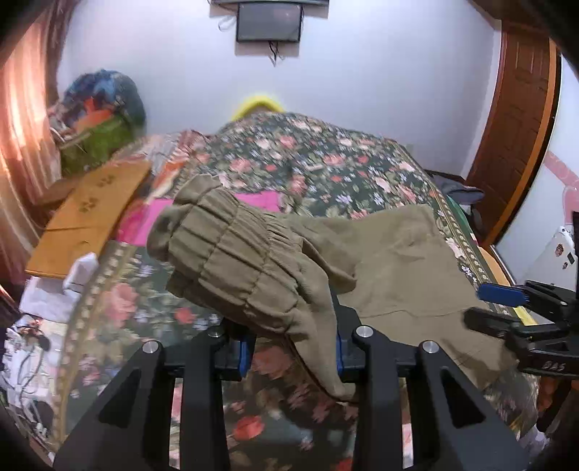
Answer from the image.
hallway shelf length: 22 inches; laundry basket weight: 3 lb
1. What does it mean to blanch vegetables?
Boil briefly, then chill in ice water.
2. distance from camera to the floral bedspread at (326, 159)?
57.7 centimetres
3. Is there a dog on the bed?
No, there is no dog on the bed.
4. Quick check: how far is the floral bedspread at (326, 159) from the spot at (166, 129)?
138.3 centimetres
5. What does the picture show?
A gripper's black fingers hold bunched olive-grey fabric above a bed with a dark floral cover, with dumbbells at the right and a wooden door behind.
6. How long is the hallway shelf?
The hallway shelf is 22 inches long.
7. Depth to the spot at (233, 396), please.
16.0 centimetres
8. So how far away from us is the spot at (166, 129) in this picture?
132.8 centimetres
